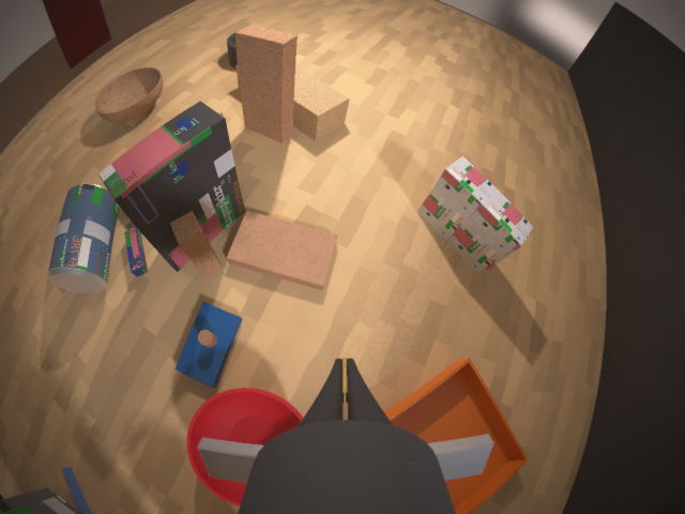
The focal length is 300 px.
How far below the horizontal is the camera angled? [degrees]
Approximately 65°.
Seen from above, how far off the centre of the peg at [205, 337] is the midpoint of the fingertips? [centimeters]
Approximately 11.5 centimeters.
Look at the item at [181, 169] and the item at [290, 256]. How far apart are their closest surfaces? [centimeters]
Approximately 0.8 centimeters.
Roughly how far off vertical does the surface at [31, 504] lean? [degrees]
Approximately 0°.
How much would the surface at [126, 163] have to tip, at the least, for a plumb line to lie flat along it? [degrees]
Approximately 90°.
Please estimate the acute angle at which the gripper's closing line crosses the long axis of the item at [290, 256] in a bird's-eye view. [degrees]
Approximately 14°.
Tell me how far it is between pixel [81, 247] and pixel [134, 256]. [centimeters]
Approximately 6.4 centimeters.
